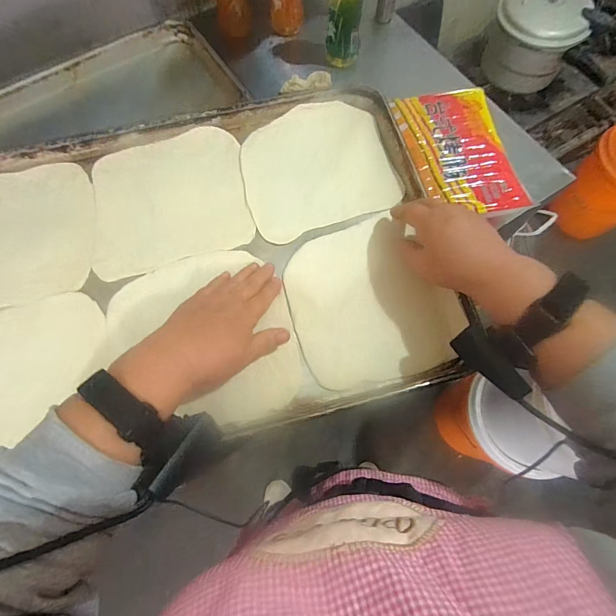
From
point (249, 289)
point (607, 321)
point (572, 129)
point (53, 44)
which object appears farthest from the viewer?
point (572, 129)

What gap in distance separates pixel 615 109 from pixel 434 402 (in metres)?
1.28

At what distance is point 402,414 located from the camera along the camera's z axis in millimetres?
1216

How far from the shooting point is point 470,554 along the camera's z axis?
0.20 meters

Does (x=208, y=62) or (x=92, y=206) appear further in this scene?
(x=208, y=62)

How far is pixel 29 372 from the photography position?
374mm

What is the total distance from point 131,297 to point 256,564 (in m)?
0.30

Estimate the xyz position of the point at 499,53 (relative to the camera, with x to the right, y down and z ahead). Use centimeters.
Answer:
(62.6, -83.2, 116.1)

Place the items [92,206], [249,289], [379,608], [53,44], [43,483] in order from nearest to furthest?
1. [379,608]
2. [43,483]
3. [249,289]
4. [92,206]
5. [53,44]

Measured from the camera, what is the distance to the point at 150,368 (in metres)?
0.27

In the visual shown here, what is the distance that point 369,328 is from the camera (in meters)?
0.39

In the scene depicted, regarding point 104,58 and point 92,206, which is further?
point 104,58

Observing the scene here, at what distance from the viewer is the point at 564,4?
1.05 meters

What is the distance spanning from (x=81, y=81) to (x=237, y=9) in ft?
1.29

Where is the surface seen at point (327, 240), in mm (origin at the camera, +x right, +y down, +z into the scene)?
(24, -82, 429)

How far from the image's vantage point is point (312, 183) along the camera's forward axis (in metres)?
0.46

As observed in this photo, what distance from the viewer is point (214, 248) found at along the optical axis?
41.9 cm

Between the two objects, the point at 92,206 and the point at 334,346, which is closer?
the point at 334,346

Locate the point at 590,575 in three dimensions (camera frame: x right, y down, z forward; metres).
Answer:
(0.144, 0.136, 0.181)

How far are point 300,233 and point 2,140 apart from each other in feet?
1.64

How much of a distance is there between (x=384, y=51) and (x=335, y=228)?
625 mm

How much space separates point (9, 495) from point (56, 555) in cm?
4.6

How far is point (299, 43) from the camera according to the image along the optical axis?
796 mm
